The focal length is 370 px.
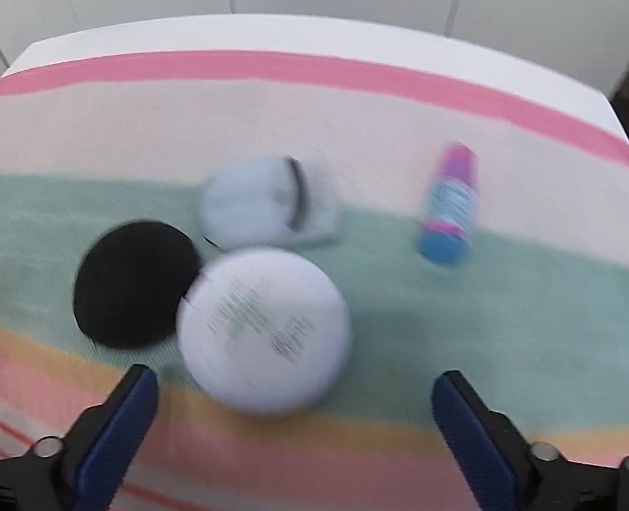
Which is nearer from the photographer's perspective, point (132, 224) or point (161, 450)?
point (161, 450)

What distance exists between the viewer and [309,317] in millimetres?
119

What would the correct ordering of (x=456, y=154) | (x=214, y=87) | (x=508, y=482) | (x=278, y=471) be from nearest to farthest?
(x=508, y=482), (x=278, y=471), (x=456, y=154), (x=214, y=87)

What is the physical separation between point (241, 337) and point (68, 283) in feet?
0.286

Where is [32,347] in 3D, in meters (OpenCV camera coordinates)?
(-0.120, 0.038, 0.122)

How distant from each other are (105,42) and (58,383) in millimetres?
258

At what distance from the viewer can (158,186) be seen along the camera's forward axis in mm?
160

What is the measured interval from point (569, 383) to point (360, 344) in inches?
3.73

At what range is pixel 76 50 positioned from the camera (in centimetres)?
22.6

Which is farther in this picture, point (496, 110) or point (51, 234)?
point (496, 110)

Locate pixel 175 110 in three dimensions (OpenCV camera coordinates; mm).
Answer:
(-75, -81, 185)

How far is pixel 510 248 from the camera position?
5.98 inches

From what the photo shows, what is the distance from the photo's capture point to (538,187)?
0.557ft

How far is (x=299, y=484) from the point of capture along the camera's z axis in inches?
4.24

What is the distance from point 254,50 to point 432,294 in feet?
0.600

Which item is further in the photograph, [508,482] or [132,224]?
[132,224]

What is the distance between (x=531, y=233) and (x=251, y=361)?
0.138m

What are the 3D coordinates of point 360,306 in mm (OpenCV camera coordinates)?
(17, 19, 138)

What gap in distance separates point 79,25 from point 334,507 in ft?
3.749

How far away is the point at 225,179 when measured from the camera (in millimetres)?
147

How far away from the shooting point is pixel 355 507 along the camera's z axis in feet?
0.343

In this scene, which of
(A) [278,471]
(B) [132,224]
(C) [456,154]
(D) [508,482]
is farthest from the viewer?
(C) [456,154]

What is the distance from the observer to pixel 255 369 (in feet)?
0.367
